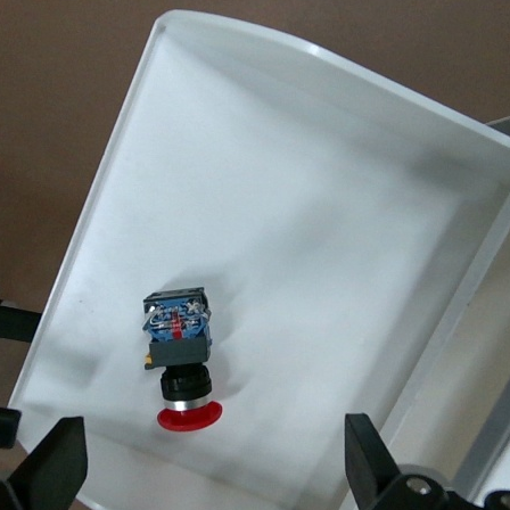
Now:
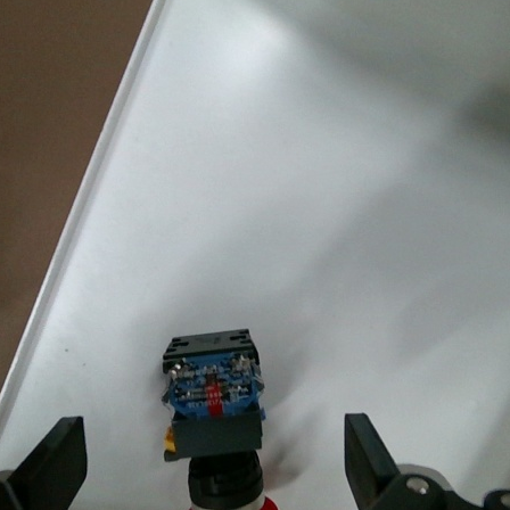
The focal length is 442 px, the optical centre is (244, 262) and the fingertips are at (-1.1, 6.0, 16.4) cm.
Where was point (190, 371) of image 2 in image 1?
[160, 310]
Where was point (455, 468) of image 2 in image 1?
[349, 387]
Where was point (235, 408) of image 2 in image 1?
[189, 334]
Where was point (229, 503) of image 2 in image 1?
[186, 396]
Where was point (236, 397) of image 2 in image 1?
[190, 327]
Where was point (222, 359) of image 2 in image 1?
[181, 302]
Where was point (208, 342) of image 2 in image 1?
[174, 293]
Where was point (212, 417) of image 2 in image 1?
[175, 340]
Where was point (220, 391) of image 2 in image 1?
[180, 322]
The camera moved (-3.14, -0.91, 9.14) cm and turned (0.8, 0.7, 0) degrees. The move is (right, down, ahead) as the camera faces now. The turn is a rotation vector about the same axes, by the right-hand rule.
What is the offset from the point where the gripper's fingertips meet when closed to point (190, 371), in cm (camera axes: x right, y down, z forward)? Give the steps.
Match in image 1: (160, 310)
Lens distortion: small
With the camera's turn undone = (160, 310) rotated by (-0.8, -0.7, 0) degrees = (154, 316)
Parallax in y = 316 − 371 = -55 px
Pixels from centre = 316 − 262 = 54 px
Depth = (focal length × move down − pixels from centre × move ahead) ÷ parallax = (442 × (-0.91) − 54 × 9.14) ÷ (-55) = (-402.22 − 493.56) ÷ (-55) = -895.78 ÷ (-55) = 16.3 cm
Right of the camera = (x − centre x) × depth ÷ focal length = (190 − 244) × 16.3 ÷ 442 = -2.0 cm
Down from the camera = (y − centre y) × depth ÷ focal length = (371 − 262) × 16.3 ÷ 442 = 4.0 cm
From the fingertips = (right, down, depth) − fingertips = (-2.0, 4.0, 16.3) − (-1.1, 6.0, 16.4) = (-0.9, -2.0, -0.1) cm
Would the fingertips close on that exact spot? no
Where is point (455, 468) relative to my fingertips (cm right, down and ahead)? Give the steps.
Match in image 1: (349, 387)
Lens distortion: small
With the camera's turn undone = (349, 387) rotated by (-0.8, -0.7, 0) degrees = (344, 393)
Parallax in x = 344 − 455 = -111 px
Pixels from centre = 344 − 244 = 100 px
Depth = (focal length × move right − pixels from centre × move ahead) ÷ parallax = (442 × (-3.14) − 100 × 9.14) ÷ (-111) = (-1387.88 − 914) ÷ (-111) = -2301.88 ÷ (-111) = 20.7 cm
Right of the camera ≈ 10.0 cm
Down from the camera ≈ 9.8 cm
From the fingertips = (right, down, depth) − fingertips = (10.0, 9.8, 20.7) − (-1.1, 6.0, 16.4) = (11.1, 3.8, 4.3) cm
Would the fingertips close on that exact spot? no
